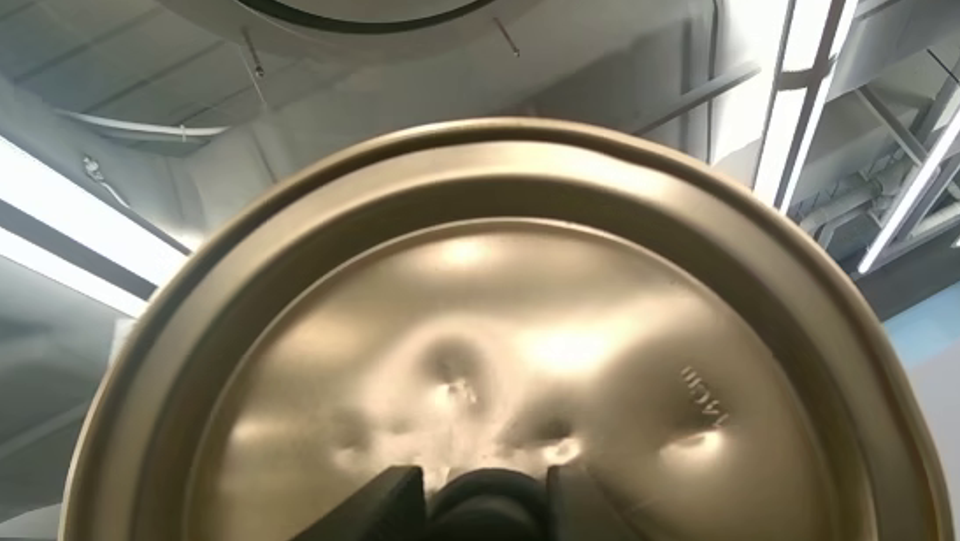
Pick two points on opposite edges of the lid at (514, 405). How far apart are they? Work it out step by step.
Actual span ≈ 16.0 cm
Edges: (121, 354), (935, 461)
Span in the image = sqrt((935 - 121)^2 + (461 - 354)^2) = 821 px
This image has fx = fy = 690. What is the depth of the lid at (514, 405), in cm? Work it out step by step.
Distance from the camera = focal length * actual span / span in the image = 690 * 16.0 / 821 = 13.4 cm
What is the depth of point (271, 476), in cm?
14.3
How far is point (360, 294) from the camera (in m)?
0.145
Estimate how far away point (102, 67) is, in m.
1.119
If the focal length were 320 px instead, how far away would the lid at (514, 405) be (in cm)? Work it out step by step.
Distance from the camera = focal length * actual span / span in the image = 320 * 16.0 / 821 = 6.2 cm
